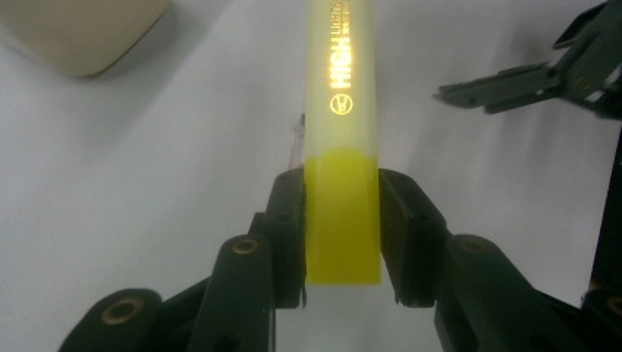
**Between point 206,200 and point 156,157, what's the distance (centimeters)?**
3.4

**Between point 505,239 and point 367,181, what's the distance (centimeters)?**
13.3

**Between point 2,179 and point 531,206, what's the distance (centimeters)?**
27.5

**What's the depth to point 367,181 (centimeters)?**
8.5

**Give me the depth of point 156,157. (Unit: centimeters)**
16.1

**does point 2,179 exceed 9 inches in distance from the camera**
Nope

